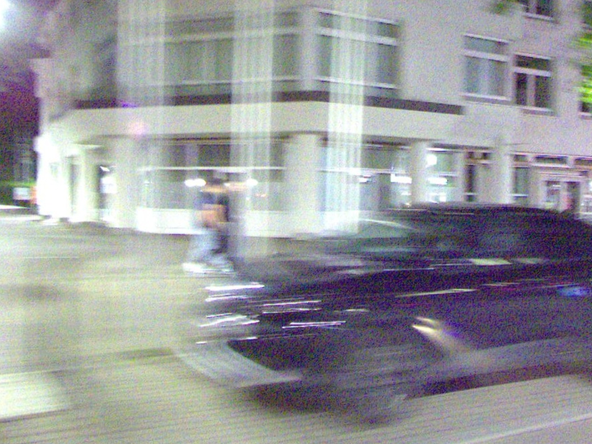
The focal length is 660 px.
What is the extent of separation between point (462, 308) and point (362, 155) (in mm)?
20130

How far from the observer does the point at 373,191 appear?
25.9 meters

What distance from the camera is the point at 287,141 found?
22703 millimetres

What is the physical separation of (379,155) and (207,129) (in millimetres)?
7031

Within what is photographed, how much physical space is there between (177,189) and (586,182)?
727 inches

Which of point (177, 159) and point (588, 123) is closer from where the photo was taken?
point (177, 159)

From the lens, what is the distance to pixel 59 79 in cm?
3210

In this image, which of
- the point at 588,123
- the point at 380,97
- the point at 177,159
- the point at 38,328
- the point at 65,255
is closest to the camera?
the point at 38,328

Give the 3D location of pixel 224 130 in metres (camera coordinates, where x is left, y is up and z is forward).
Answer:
(2.37, 2.92, 21.85)

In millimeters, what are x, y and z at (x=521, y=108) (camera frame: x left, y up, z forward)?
(-9374, 4547, 27722)

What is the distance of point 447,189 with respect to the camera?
26567mm

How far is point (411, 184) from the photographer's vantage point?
23.9m

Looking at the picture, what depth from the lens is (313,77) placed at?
2223 cm

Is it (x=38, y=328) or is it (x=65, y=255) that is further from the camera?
(x=65, y=255)

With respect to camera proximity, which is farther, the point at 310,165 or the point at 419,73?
the point at 419,73

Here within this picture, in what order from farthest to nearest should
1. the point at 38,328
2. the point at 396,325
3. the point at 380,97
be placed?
the point at 380,97
the point at 38,328
the point at 396,325

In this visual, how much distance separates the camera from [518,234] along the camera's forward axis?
5.70m

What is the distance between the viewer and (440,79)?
78.4ft

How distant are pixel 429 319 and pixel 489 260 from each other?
1260mm

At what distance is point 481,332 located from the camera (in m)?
4.94

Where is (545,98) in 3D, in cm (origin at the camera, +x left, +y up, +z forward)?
(-1076, 511, 2879)

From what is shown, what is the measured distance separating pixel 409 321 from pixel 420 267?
378 millimetres

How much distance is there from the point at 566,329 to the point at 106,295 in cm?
685
